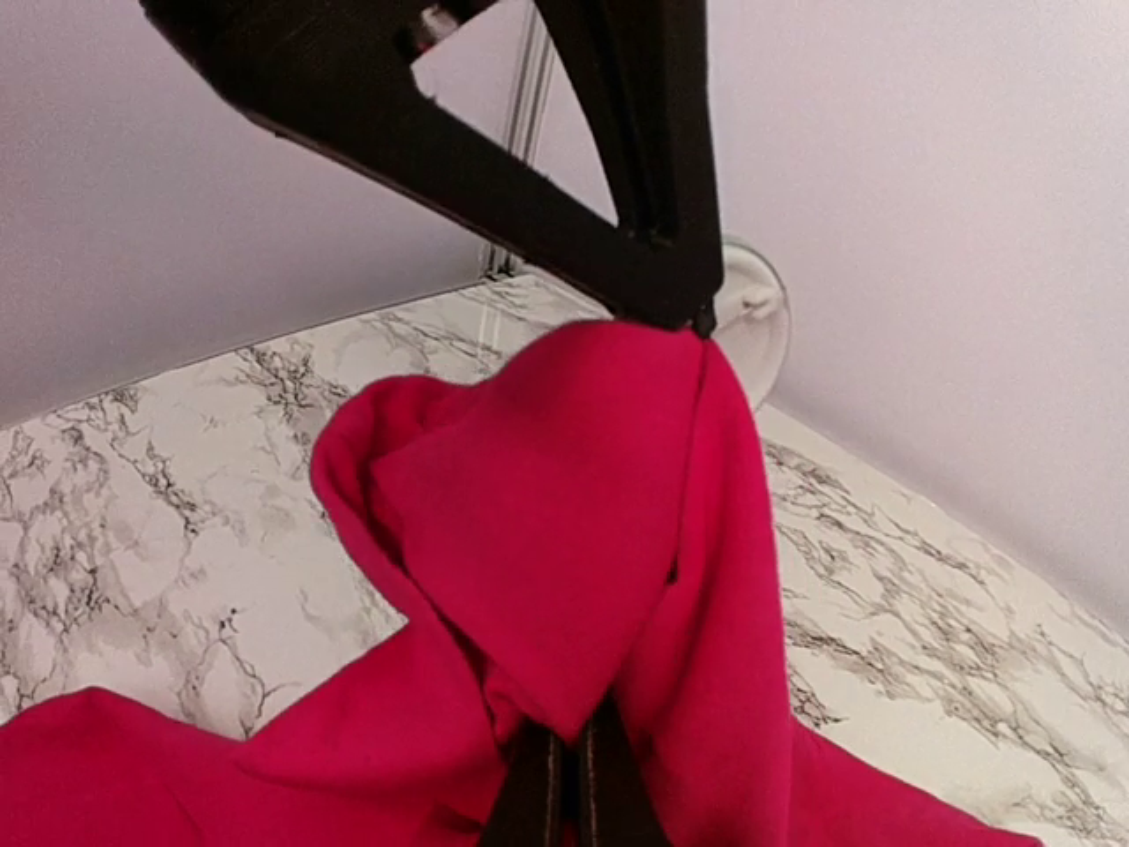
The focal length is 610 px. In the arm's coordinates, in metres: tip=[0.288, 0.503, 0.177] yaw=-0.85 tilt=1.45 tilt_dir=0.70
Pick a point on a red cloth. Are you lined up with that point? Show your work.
Red cloth: pixel (561, 519)
Spot straight below the gripper: (556, 726)
Offset right in the picture ≈ -0.005 m
Offset up in the picture ≈ 0.016 m
Picture right, in the arm's axes = (cos(yaw), sin(yaw)) = (cos(-0.85), sin(-0.85)) = (0.660, -0.751)
Picture up, in the arm's axes = (-sin(yaw), cos(yaw)) = (0.751, 0.660)
Move = offset right × picture right + offset up × picture up = -0.005 × (0.660, -0.751) + 0.016 × (0.751, 0.660) = (0.009, 0.014) m
Goal = tip + move = (0.288, 0.503) + (0.009, 0.014) = (0.297, 0.517) m
Length of the move = √(0.009² + 0.014²) = 0.017 m
Lined up (within 0.02 m)? 0.017 < 0.02, so yes
